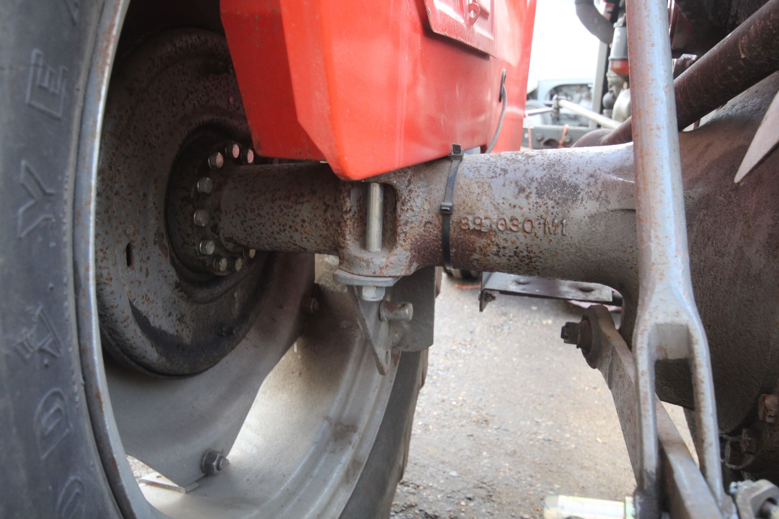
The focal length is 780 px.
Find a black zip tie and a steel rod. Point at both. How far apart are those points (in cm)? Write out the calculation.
Black zip tie: pixel (450, 203), depth ≈ 83.0 cm
Steel rod: pixel (375, 217), depth ≈ 81.2 cm
Difference across the image ≈ 8.2 cm
Depth difference = 83.0 - 81.2 = 1.8 cm
Distance = √(difference across the image² + depth difference²) = √(8.2² + 1.8²) = 8.4 cm
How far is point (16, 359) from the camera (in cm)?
50.5
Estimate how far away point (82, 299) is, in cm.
53.8
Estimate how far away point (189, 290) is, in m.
0.89
